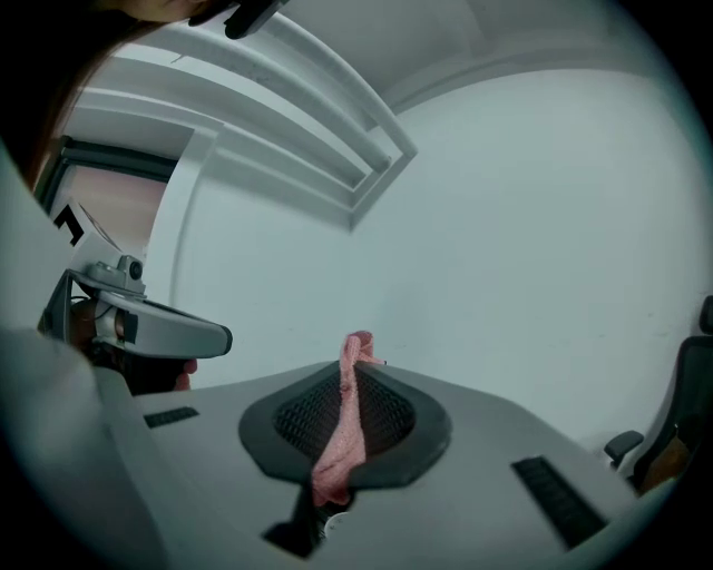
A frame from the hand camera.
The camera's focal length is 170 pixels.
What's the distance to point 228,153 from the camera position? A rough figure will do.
59 cm

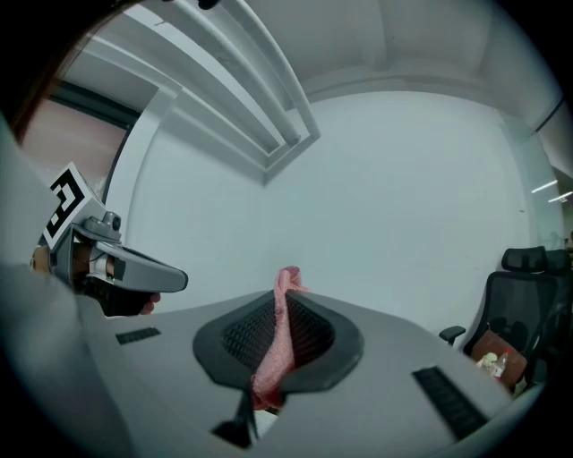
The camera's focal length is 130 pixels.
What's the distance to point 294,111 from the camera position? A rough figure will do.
121 cm

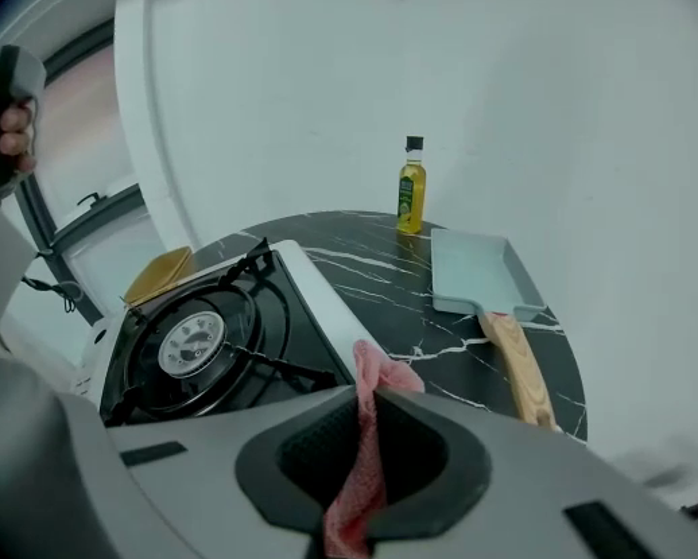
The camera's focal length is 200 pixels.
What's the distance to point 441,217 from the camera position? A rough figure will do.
74 cm

